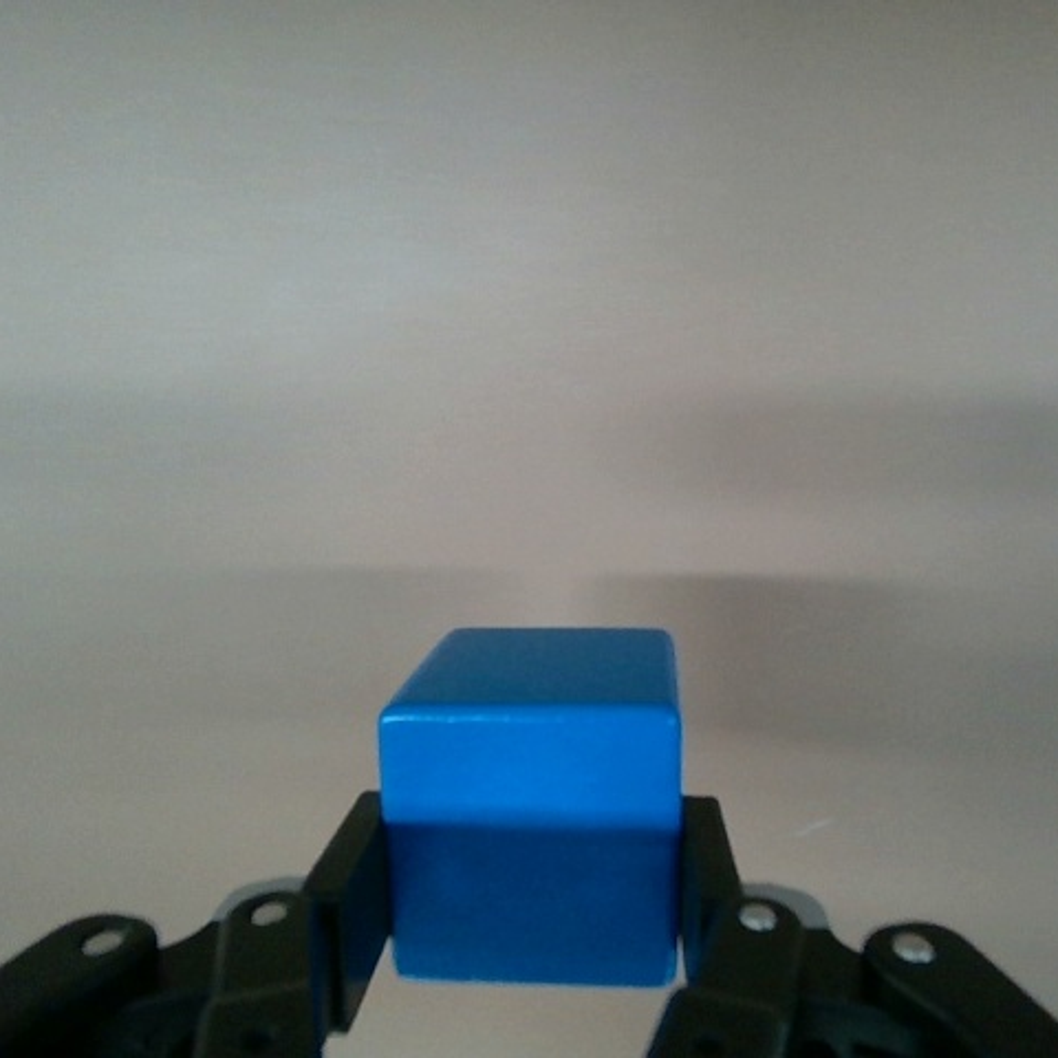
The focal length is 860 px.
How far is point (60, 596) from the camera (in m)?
0.294
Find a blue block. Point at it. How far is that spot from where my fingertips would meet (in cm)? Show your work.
Where the fingertips would meet: pixel (544, 843), depth ~ 16.4 cm
Blue block: pixel (530, 805), depth ~ 13.4 cm
Ahead = object depth - fingertip depth = 13.4 - 16.4 = -3.0 cm
Right of the fingertips ~ 0.0 cm
Down from the fingertips ~ -1.7 cm
Distance = sqrt(ahead**2 + right**2 + down**2) = sqrt((-3.0)**2 + 0.0**2 + (-1.7)**2) = 3.4 cm
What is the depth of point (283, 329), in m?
0.266
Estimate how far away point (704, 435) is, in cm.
26.2
